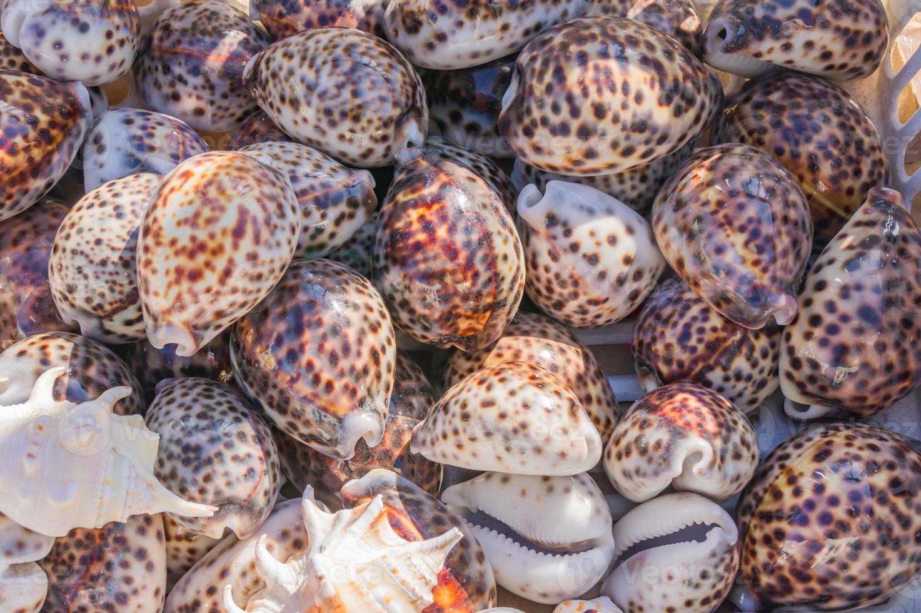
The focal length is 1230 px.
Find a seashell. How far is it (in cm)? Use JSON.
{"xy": [604, 99], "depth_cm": 44.3}
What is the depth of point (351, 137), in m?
0.459
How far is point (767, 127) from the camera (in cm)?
47.6
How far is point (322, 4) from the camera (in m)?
0.486
